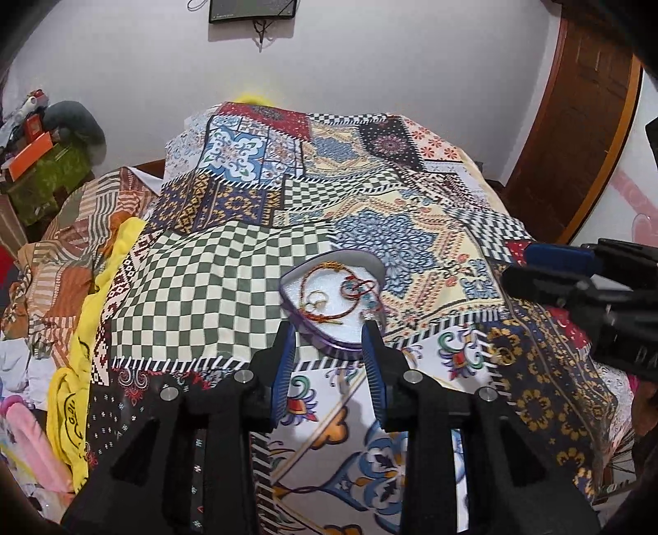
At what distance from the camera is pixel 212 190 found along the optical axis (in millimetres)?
360

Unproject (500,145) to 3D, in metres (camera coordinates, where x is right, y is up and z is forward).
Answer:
(1.379, 0.970, 1.534)

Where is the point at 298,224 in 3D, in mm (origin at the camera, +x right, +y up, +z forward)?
(-42, 55, 334)

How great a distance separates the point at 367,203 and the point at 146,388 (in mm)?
353

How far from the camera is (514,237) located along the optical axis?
0.332 m

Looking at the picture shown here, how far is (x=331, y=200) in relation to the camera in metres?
0.388

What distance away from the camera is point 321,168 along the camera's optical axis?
19.59 inches

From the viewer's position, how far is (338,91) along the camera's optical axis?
111.3 centimetres

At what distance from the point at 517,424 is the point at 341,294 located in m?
0.185

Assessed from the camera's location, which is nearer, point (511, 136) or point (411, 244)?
point (411, 244)

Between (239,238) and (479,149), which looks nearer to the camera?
(239,238)

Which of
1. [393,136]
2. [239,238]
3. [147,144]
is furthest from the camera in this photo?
[147,144]

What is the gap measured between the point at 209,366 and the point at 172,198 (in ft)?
1.068

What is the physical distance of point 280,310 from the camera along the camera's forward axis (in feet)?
0.763

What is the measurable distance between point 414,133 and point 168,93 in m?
1.181

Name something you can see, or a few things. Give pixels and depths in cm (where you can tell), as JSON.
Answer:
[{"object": "heart-shaped tray", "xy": [306, 329], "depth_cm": 20.0}, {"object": "patterned bedspread", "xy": [214, 288], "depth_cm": 22.2}, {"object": "red-orange beaded bracelet", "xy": [329, 318]}, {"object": "purple-rimmed jewelry tray", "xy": [329, 344], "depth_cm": 19.1}]

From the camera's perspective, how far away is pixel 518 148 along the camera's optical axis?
59.17 inches

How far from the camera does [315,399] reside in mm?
178
